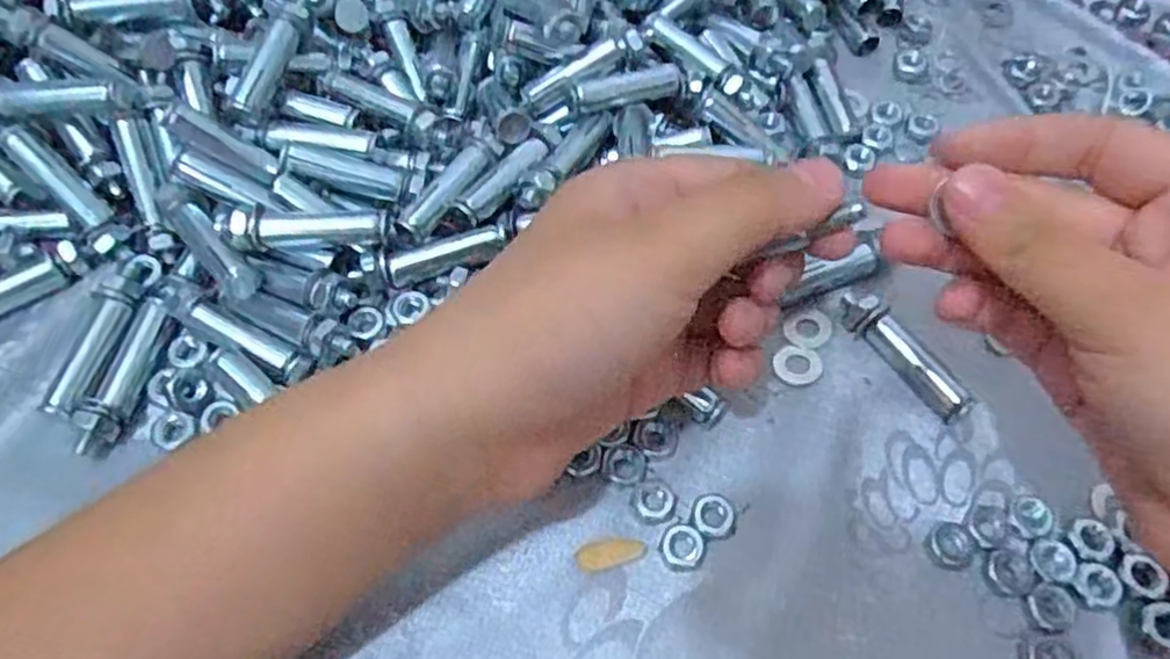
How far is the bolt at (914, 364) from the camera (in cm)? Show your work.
Edges: (843, 293), (963, 412)
Physical span ≈ 5.8 cm
Span in the image = √((963 − 843)² + (412 − 293)²) = 169 px
Focal length ≈ 800 px
Depth = focal length × physical span / span in the image = 800 × 5.8 / 169 = 27.5 cm
